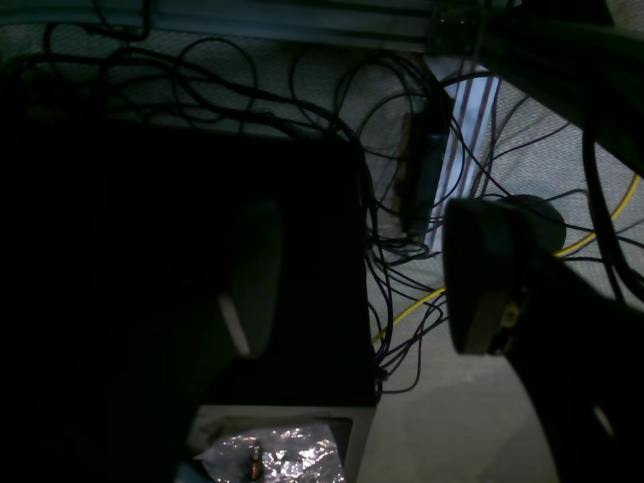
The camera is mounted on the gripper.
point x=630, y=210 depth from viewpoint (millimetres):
615
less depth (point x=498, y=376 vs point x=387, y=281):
point x=387, y=281
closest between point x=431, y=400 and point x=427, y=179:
point x=427, y=179
